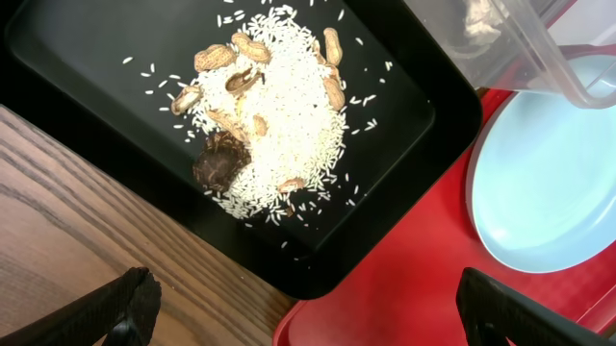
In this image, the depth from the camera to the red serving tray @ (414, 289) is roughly 28.6 centimeters.
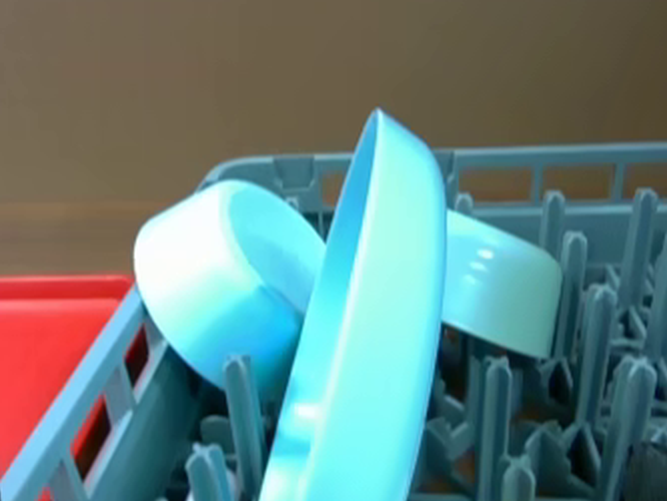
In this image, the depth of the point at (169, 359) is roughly 32.8 centimeters.
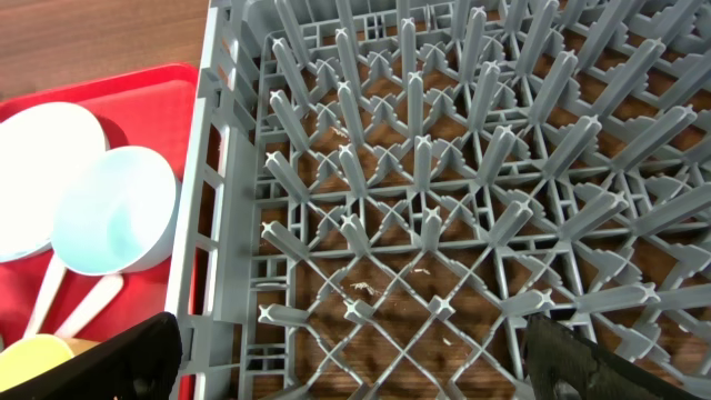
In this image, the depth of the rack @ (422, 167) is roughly 26.8 centimeters.
